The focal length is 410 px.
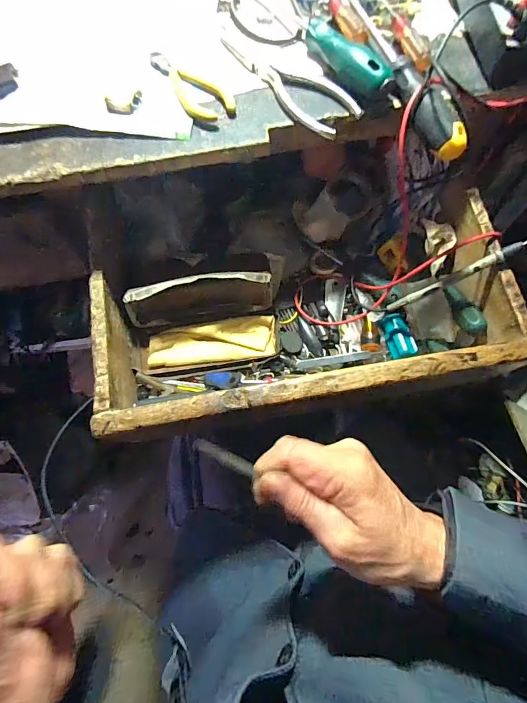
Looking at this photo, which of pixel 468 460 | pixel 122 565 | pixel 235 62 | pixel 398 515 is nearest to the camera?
pixel 398 515

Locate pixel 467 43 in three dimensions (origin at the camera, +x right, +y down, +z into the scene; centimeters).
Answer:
(17.9, -27.3, 34.9)

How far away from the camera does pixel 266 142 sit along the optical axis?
32.5 centimetres

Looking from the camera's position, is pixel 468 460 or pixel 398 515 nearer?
pixel 398 515

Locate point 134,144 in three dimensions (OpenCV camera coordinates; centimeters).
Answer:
(-10.7, -17.2, 32.2)

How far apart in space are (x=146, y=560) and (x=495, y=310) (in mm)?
938

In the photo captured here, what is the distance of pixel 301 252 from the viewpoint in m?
0.482

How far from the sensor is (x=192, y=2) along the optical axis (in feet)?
1.208

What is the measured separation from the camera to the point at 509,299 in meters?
0.379

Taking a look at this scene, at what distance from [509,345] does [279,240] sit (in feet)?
0.852

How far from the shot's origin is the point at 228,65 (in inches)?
13.55

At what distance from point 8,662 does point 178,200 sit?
0.400 m

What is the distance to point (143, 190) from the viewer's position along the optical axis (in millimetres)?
420

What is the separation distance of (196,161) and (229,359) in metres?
0.214

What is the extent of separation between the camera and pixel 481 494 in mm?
798

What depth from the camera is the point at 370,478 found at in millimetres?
268

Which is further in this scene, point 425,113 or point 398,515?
point 425,113

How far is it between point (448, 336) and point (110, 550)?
0.895 m

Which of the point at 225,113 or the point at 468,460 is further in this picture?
the point at 468,460

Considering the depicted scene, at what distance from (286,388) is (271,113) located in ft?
0.768

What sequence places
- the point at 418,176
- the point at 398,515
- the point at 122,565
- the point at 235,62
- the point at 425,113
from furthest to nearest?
the point at 122,565 → the point at 418,176 → the point at 235,62 → the point at 425,113 → the point at 398,515

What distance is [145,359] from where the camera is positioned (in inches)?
17.56

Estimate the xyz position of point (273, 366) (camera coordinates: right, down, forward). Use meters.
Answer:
(0.011, 0.015, 0.464)
